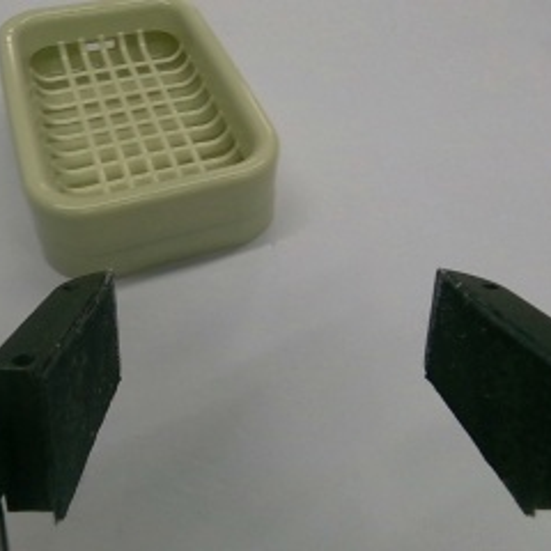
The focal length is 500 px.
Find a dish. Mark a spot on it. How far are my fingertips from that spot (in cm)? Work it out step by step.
Where the fingertips would meet: pixel (265, 308), depth ≈ 11.4 cm
Dish: pixel (138, 132), depth ≈ 19.1 cm
Ahead = object depth − fingertip depth = 19.1 − 11.4 = 7.7 cm
Right of the fingertips ≈ -4.2 cm
Down from the fingertips ≈ -6.3 cm
Distance = √(ahead² + right² + down²) = √(7.7² + (-4.2)² + (-6.3)²) = 10.8 cm
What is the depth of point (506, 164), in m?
0.213
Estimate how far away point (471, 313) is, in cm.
8.7
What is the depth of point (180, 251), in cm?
17.2
